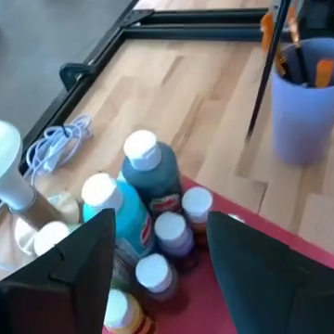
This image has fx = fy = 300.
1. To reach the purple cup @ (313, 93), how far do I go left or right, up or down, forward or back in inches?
6.2 inches to the right; 1.1 inches up; 7.6 inches forward
